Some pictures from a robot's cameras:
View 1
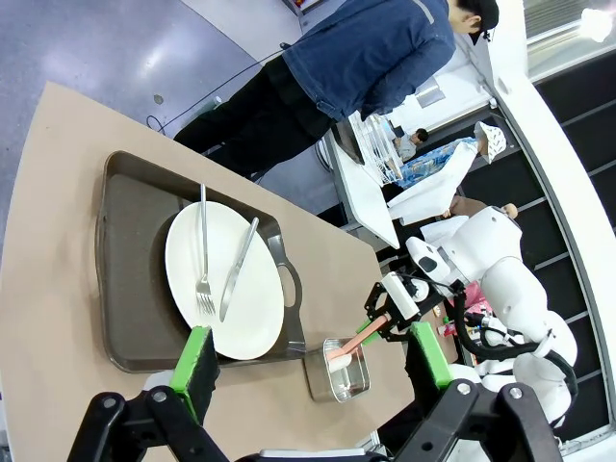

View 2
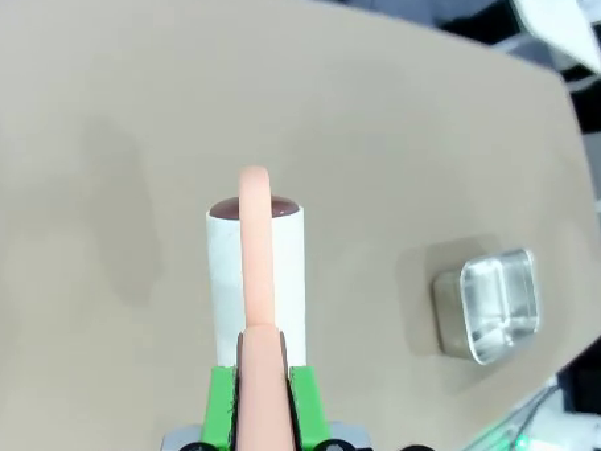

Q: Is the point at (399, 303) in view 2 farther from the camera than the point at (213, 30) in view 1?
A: No
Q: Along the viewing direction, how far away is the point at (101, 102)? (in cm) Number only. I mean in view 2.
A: 38.8
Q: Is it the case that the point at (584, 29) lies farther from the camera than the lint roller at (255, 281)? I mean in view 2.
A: Yes
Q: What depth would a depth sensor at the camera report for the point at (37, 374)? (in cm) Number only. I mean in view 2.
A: 31.9
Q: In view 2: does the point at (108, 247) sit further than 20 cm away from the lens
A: Yes
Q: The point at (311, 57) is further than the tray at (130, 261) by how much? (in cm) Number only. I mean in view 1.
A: 64.2
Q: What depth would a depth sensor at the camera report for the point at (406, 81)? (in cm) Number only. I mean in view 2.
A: 62.8
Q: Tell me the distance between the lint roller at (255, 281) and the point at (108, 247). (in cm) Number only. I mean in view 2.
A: 25.0
